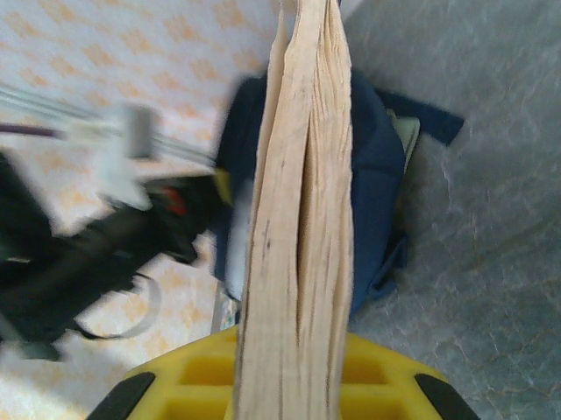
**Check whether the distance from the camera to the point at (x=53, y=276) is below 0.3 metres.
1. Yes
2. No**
1. Yes

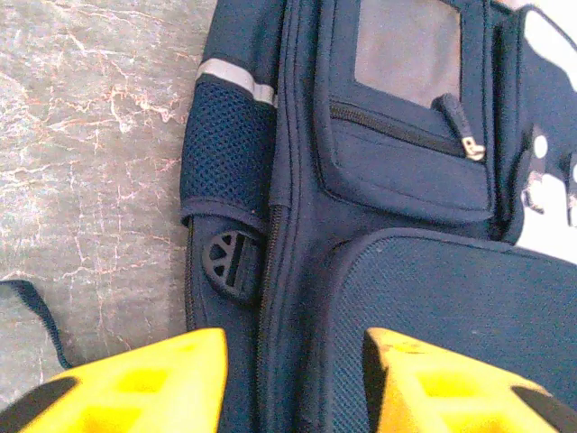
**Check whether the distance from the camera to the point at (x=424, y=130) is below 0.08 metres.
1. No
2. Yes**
1. No

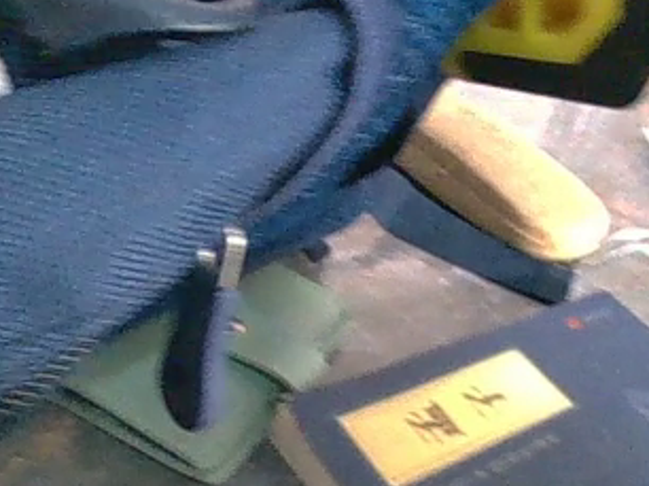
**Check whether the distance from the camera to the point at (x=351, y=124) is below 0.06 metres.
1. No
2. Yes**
1. No

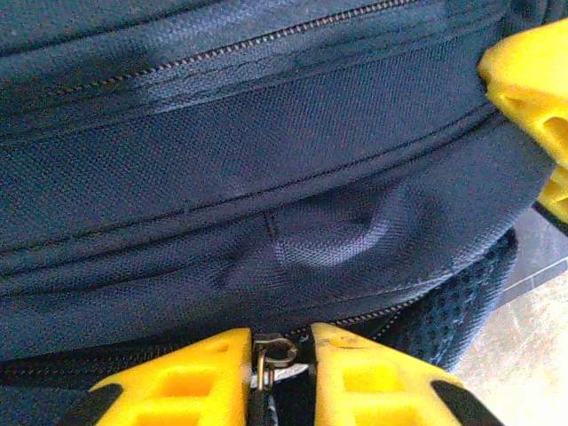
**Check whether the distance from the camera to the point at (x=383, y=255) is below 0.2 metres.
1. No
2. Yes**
2. Yes

